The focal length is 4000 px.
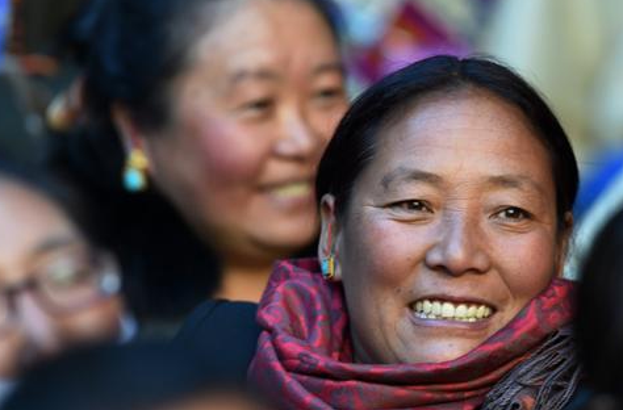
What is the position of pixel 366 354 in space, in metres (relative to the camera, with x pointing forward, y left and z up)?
(6.35, -0.09, -0.24)

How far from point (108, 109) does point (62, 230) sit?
1596 millimetres

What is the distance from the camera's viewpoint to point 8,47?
31.8 feet

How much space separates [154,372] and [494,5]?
6997 mm

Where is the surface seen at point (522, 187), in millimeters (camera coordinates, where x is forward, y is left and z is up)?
(6241, -329, 28)

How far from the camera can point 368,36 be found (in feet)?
36.6

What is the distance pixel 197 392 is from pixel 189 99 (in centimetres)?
375

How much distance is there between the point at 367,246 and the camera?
627 centimetres

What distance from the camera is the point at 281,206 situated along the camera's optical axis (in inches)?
315

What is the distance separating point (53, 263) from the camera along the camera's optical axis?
6.61 metres

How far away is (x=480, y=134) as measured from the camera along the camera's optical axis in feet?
20.6

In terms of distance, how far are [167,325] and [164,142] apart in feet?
1.73

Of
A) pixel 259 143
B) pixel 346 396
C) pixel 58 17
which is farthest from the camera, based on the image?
pixel 58 17

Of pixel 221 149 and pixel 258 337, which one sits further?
pixel 221 149

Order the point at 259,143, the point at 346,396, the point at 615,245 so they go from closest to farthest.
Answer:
the point at 615,245
the point at 346,396
the point at 259,143

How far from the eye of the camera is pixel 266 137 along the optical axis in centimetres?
796

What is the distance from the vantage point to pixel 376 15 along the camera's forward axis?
440 inches

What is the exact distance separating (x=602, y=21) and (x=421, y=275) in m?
5.41

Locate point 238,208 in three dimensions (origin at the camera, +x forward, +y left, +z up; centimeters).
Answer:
(805, 15, -1)

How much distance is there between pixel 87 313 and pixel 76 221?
0.40m

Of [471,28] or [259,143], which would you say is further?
[471,28]

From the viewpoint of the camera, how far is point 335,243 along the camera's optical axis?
652 cm

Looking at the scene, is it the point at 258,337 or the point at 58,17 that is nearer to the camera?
the point at 258,337
